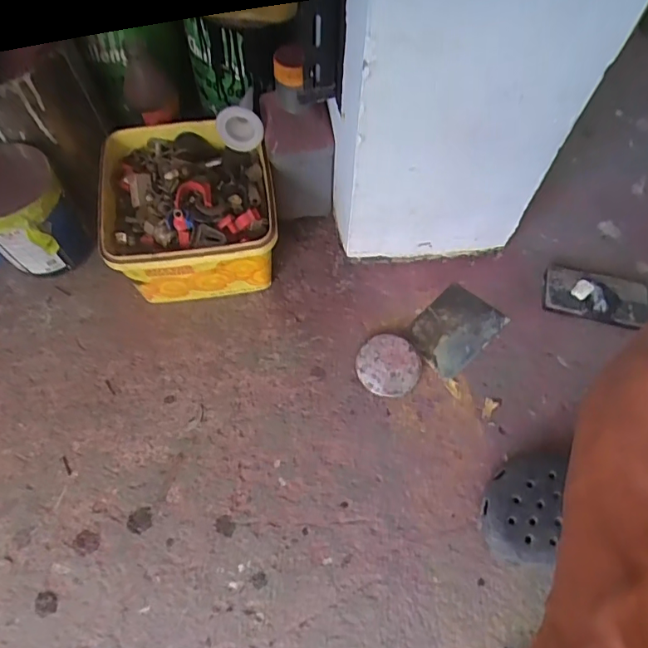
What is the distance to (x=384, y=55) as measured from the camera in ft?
1.308

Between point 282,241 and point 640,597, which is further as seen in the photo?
point 282,241

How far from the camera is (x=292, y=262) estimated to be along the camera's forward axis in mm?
695

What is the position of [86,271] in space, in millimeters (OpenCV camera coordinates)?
(-323, -72, 695)

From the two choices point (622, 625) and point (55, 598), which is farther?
point (55, 598)

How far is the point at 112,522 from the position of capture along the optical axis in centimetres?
55.2

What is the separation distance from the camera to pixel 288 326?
65.0cm

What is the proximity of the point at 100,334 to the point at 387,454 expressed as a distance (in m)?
0.387

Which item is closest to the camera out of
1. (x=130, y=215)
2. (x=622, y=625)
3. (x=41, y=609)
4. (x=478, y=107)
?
(x=622, y=625)

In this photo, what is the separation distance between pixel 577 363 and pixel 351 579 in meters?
0.375

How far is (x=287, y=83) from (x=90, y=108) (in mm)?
280

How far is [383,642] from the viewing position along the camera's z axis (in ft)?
1.671

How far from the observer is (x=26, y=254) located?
631 mm

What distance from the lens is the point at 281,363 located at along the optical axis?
627 mm

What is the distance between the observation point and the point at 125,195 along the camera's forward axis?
61.9cm

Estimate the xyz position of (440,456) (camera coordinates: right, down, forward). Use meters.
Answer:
(0.134, 0.152, 0.586)

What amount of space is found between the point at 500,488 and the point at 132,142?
0.600 m

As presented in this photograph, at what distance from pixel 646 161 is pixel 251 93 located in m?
0.605

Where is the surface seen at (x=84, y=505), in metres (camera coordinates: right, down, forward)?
(-0.263, 0.200, 0.560)

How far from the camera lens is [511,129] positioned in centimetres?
49.7

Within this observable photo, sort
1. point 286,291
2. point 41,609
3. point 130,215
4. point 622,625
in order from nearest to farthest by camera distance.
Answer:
point 622,625, point 41,609, point 130,215, point 286,291

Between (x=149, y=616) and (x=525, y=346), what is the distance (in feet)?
1.714

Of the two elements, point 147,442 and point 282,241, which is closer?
point 147,442
